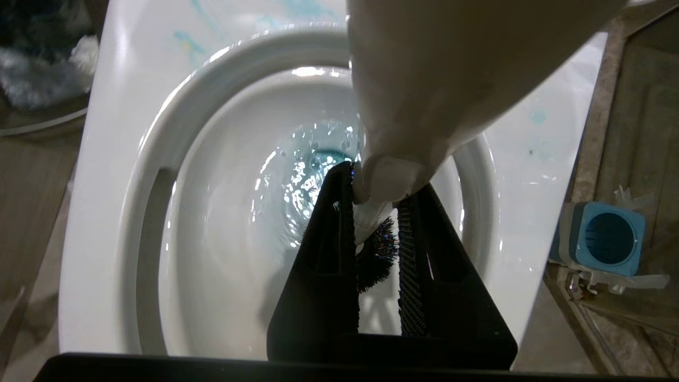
Out of the surface at (253, 305) and the surface at (279, 52), closest to the camera is the surface at (279, 52).
The camera's distance to the surface at (247, 101) comes out to 34 cm.
The distance between the lens and the surface at (340, 348) is 7 cm.
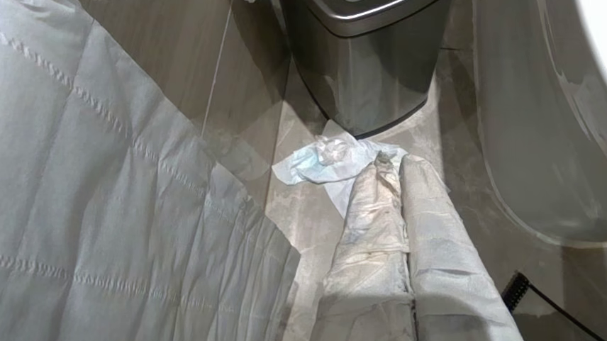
Out of the surface at (17, 203) and the surface at (294, 203), closest to the camera is the surface at (17, 203).
The camera's distance to the surface at (519, 228) comes out to 69 cm.
The distance between the lens and the surface at (189, 239) is 24 cm.
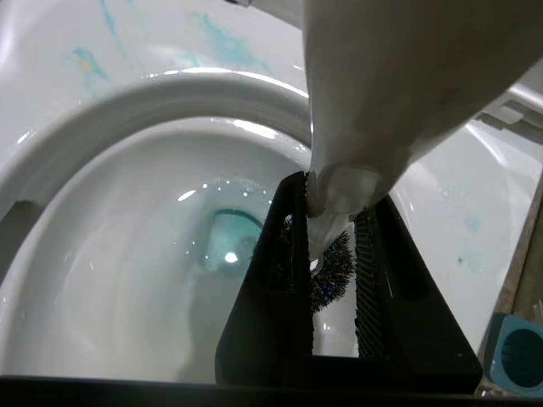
Out of the surface at (73, 233) and the surface at (403, 355), closest to the camera is the surface at (403, 355).
The camera's distance to the surface at (539, 281) comes out to 64 cm.
The distance between the lens and the surface at (133, 232) is 36 cm.
